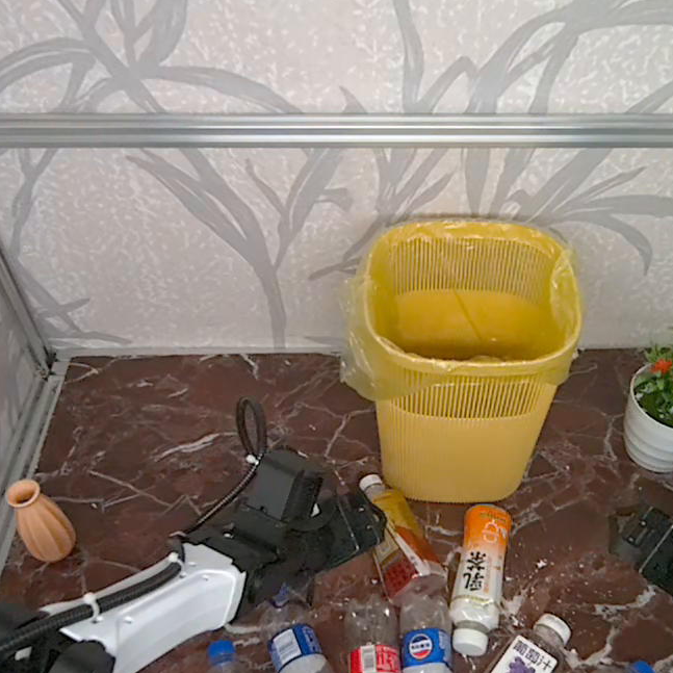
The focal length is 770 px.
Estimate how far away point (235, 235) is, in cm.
110.0
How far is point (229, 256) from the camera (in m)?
1.130
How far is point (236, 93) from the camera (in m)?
0.939
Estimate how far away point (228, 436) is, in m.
1.132
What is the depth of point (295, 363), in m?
1.227
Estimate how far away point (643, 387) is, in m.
1.062
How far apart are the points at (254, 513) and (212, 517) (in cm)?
4.2
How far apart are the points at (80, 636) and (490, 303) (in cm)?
71.2
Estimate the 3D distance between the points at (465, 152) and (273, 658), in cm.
68.4
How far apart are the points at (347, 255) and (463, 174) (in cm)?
20.1
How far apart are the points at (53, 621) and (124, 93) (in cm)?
70.4
